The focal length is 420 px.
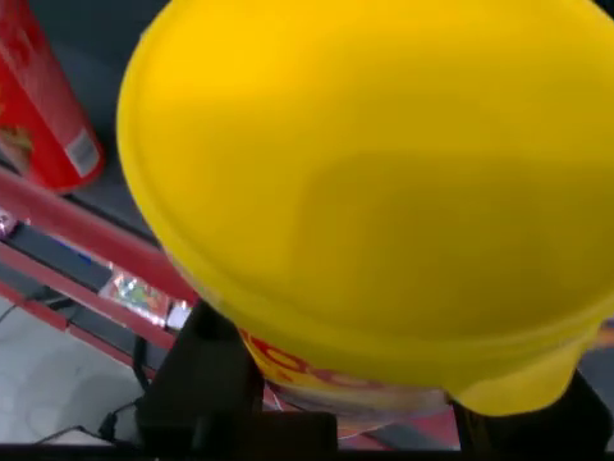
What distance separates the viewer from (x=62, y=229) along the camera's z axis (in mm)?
355

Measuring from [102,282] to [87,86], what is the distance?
424 millimetres

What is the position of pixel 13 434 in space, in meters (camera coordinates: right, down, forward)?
(-0.742, 0.516, 1.073)

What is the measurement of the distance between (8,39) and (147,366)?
37.97 inches

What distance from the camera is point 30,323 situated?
117.2cm

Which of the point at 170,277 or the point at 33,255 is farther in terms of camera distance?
the point at 33,255

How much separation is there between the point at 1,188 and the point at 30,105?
0.14 m

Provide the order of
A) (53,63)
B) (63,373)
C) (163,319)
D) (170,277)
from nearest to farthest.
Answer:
(53,63) → (170,277) → (163,319) → (63,373)

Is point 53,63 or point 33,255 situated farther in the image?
point 33,255

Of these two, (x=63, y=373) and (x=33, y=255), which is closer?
(x=33, y=255)

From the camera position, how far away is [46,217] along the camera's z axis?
35.4cm

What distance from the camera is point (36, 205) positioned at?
35.1 cm

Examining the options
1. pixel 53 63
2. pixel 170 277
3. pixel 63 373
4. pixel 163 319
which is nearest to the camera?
pixel 53 63

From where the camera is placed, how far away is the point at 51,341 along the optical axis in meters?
1.16

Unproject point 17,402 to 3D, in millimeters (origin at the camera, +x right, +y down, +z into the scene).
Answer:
(-749, 446, 1098)

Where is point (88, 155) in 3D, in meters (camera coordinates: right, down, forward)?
(-0.165, -0.057, 0.321)

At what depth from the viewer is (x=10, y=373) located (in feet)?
3.69

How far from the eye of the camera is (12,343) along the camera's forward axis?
45.42 inches

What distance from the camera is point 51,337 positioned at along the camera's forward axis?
1160 millimetres

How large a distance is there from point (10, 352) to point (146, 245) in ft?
3.64

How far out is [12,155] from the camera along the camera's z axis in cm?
28.7

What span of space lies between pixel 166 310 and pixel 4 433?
740 mm

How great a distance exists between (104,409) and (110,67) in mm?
973
